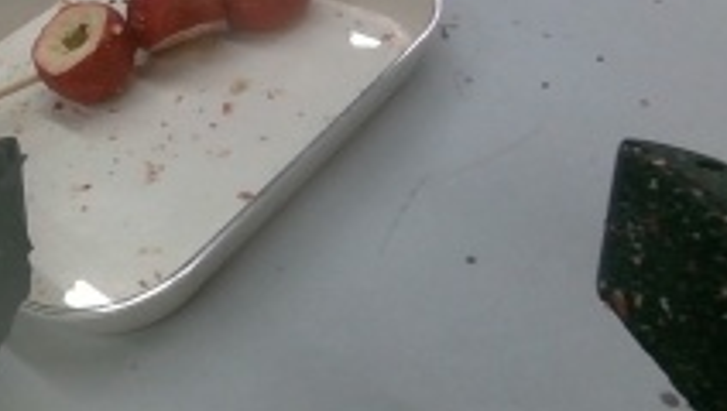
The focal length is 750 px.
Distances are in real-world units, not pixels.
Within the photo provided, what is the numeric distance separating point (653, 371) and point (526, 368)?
2.3cm

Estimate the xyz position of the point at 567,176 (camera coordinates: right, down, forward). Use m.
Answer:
(0.048, -0.008, 0.190)

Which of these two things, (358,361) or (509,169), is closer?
(358,361)

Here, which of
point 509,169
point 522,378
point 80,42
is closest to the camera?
point 522,378

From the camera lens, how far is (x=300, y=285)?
0.570 feet

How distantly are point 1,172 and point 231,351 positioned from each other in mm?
92

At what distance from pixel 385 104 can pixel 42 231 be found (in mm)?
100

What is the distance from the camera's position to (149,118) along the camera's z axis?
8.33 inches

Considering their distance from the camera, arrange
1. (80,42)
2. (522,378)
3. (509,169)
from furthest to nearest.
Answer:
(80,42), (509,169), (522,378)

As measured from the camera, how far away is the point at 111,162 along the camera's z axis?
0.200 meters

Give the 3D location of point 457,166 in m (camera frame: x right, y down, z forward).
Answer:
(0.023, -0.010, 0.195)

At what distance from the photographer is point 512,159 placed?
195mm

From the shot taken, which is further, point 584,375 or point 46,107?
point 46,107

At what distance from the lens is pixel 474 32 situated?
231mm

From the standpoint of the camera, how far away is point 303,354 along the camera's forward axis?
163 millimetres

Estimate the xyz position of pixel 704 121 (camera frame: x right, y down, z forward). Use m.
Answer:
(0.083, -0.022, 0.198)

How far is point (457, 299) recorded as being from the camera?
0.555 feet

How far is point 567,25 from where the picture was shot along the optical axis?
9.00 inches

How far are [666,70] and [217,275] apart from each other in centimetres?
13.2

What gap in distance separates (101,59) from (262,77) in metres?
0.048

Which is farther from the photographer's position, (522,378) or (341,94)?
(341,94)

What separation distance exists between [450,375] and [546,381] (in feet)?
0.059

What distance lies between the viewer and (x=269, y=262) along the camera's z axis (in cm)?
17.9
